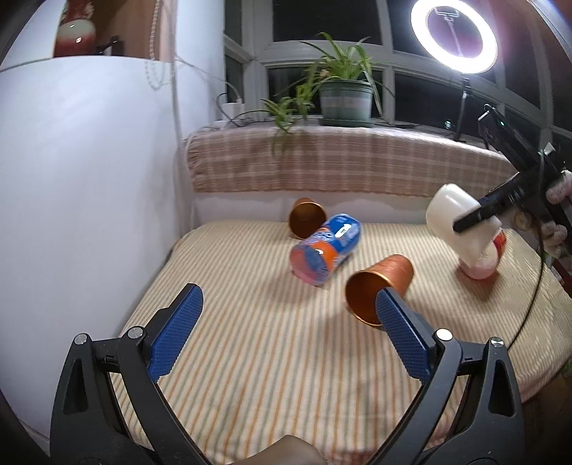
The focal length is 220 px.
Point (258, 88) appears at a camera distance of 96 cm.
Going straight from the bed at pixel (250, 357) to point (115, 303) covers 25 cm.
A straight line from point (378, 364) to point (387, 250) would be 22 cm long.
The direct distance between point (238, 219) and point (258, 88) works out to 82 cm.
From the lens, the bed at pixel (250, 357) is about 20 cm away.
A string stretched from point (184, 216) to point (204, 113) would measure 28 cm.
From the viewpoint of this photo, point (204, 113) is 51 cm away.
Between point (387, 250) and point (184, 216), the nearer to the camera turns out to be point (387, 250).
